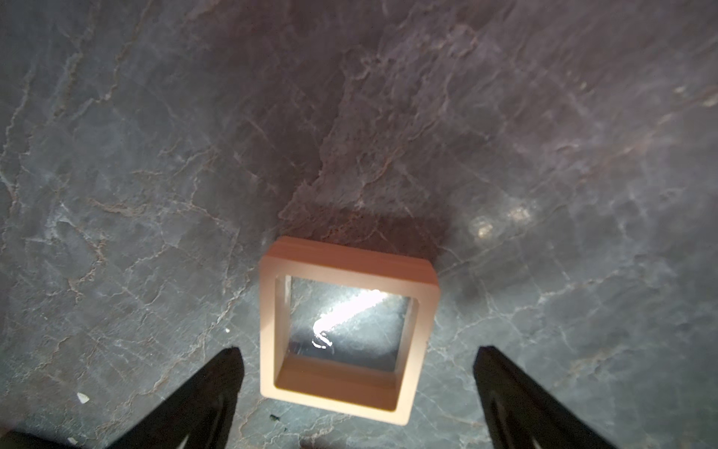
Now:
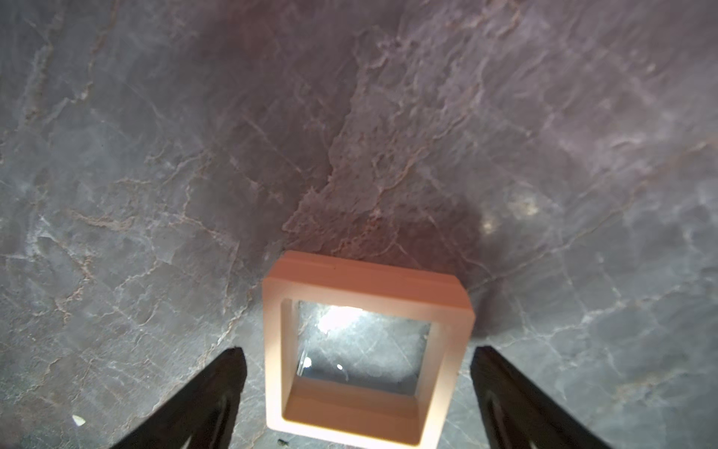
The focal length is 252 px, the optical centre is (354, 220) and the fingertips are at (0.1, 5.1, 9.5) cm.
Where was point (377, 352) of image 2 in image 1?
[360, 330]
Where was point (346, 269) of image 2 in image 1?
[333, 251]
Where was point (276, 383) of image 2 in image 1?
[270, 357]
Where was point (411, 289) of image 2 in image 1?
[388, 268]
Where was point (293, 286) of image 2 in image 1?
[286, 264]
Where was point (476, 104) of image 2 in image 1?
[443, 112]
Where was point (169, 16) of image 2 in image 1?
[186, 31]
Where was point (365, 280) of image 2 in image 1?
[348, 260]
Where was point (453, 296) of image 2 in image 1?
[424, 275]
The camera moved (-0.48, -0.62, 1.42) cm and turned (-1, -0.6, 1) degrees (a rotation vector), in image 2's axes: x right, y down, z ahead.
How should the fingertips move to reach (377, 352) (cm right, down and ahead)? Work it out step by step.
Same point in image 1: (360, 330)
Lens distortion: small
Corrected for the turn = (360, 330) rotated by (1, 0.6, -1) degrees = (364, 325)
Disparity in y = 325 − 352 = -27 px
Pixels from centre = 325 − 220 = 105 px
Depth = (focal length × move down − pixels from centre × move ahead) / disparity = (252 × (-0.62) − 105 × 1.42) / (-27) = (-156.24 − 149.1) / (-27) = -305.34 / (-27) = 11.3 cm
Right of the camera ≈ 1.0 cm
Down from the camera ≈ 5.5 cm
Offset = (right, down, depth) − fingertips = (1.0, 5.5, 11.3) − (0.1, 5.1, 9.5) = (0.9, 0.4, 1.8) cm
Between the fingers? maybe
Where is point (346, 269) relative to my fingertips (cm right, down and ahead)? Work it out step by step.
Same point in image 1: (333, 251)
Lens distortion: small
Corrected for the turn = (333, 251) rotated by (1, 0.6, -1) degrees = (336, 247)
Disparity in y = 247 − 269 = -22 px
Pixels from centre = 247 − 220 = 27 px
Depth = (focal length × move down − pixels from centre × move ahead) / disparity = (252 × (-0.62) − 27 × 1.42) / (-22) = (-156.24 − 38.34) / (-22) = -194.58 / (-22) = 8.8 cm
Right of the camera = (x − centre x) × depth / focal length = (346 − 354) × 8.8 / 252 = -0.3 cm
Down from the camera = (y − centre y) × depth / focal length = (269 − 220) × 8.8 / 252 = 1.7 cm
Offset = (right, down, depth) − fingertips = (-0.3, 1.7, 8.8) − (0.1, 5.1, 9.5) = (-0.4, -3.4, -0.7) cm
Between the fingers? no
